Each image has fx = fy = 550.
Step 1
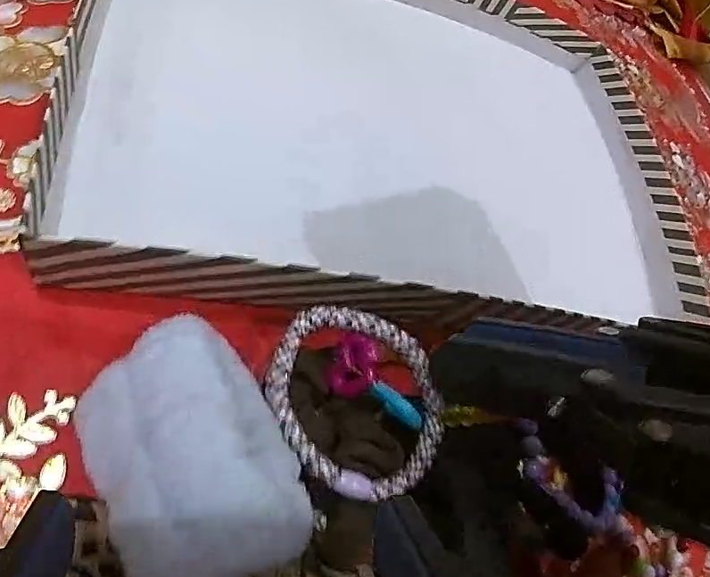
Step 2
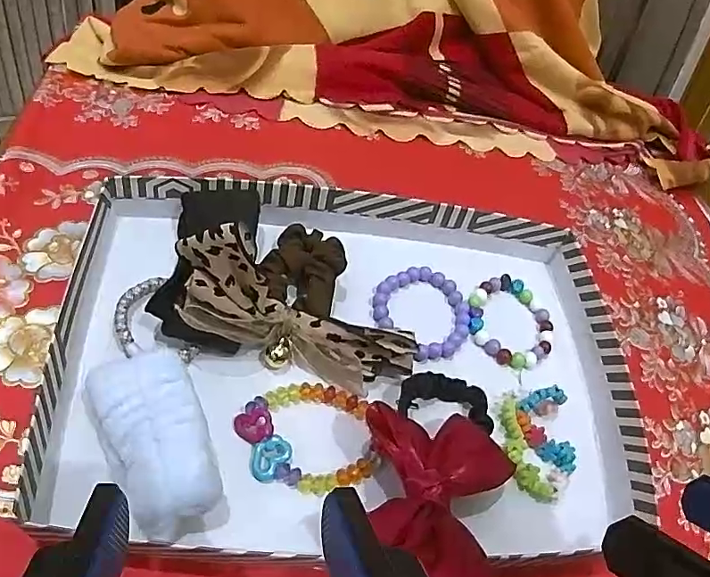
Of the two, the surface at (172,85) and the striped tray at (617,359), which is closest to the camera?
The striped tray at (617,359).
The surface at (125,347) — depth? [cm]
27.8 cm.
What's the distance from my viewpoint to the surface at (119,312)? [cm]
28.5 cm.
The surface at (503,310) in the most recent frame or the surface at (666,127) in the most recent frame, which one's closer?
The surface at (503,310) in the most recent frame.
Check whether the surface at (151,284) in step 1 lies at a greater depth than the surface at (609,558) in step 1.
Nope.
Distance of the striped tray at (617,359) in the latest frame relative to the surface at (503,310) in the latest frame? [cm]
8.6 cm.
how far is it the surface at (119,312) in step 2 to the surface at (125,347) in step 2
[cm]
2.1 cm.
